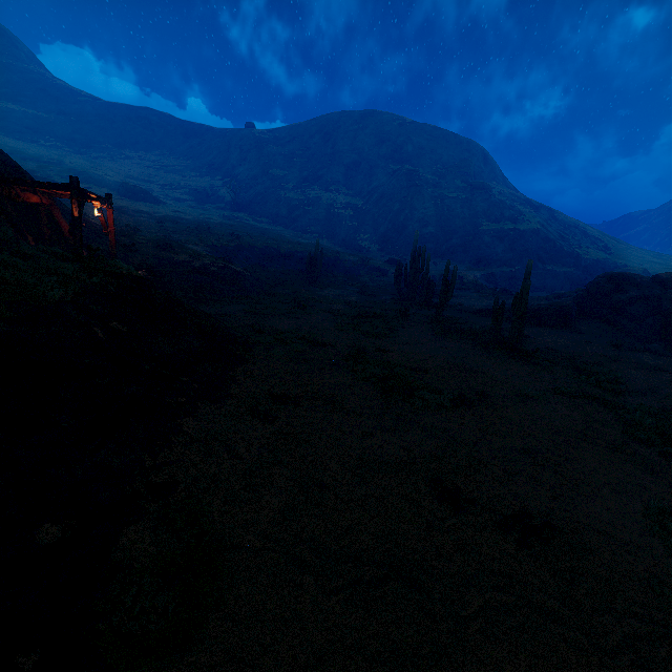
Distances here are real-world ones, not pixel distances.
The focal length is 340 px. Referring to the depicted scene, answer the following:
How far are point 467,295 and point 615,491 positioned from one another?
30.3 m

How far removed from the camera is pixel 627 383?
11.6 meters

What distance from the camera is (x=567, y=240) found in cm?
5841

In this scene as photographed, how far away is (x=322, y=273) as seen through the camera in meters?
38.0

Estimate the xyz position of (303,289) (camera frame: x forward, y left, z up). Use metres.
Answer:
(26.89, 2.56, 3.74)

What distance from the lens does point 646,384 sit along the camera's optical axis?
454 inches

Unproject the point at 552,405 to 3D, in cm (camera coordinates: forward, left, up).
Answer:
(915, -590, -190)

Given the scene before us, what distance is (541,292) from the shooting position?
46.6 m

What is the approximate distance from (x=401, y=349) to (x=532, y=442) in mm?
6729

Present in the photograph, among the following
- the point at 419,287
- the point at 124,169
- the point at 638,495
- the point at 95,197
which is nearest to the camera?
the point at 638,495

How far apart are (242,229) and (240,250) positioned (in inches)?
620

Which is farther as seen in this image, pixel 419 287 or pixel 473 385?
pixel 419 287

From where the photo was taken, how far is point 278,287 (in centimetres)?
2617

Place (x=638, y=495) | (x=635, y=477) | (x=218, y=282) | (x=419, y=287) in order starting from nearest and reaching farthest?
(x=638, y=495) → (x=635, y=477) → (x=218, y=282) → (x=419, y=287)

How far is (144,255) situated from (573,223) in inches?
3310

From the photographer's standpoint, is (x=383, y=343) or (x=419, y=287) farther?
(x=419, y=287)

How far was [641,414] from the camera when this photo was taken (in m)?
8.28

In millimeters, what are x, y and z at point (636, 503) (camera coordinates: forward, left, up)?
(5492, -4917, -2738)

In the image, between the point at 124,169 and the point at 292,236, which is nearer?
the point at 292,236

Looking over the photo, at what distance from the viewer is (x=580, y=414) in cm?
878

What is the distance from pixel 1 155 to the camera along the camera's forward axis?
15289 mm

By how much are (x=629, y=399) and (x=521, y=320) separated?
17.8 ft

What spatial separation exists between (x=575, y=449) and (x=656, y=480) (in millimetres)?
1252
